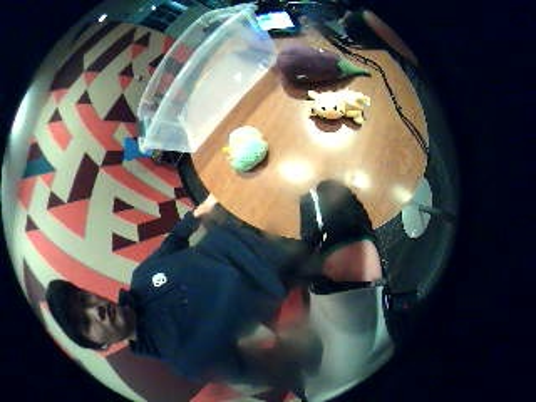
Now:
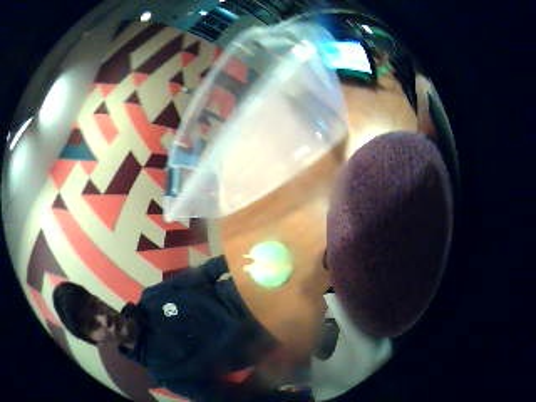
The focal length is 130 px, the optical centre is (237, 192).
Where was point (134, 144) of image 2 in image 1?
[89, 145]
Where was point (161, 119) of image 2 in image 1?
[112, 115]
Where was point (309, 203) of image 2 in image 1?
[263, 101]
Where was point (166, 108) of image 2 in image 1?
[117, 102]
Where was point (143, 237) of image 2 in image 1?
[115, 235]
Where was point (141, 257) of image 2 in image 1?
[118, 256]
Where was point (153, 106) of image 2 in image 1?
[103, 103]
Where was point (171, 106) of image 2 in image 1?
[122, 99]
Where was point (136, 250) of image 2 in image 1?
[112, 251]
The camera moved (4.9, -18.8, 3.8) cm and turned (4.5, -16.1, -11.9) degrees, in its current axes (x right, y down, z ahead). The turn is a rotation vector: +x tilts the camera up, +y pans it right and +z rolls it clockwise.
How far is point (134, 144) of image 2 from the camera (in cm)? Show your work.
Match in image 1: (89, 145)
Lens distortion: too large to triangulate
Depth ≈ 151.6 cm
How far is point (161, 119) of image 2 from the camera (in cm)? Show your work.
Match in image 1: (112, 115)
Lens distortion: too large to triangulate
Depth ≈ 172.5 cm
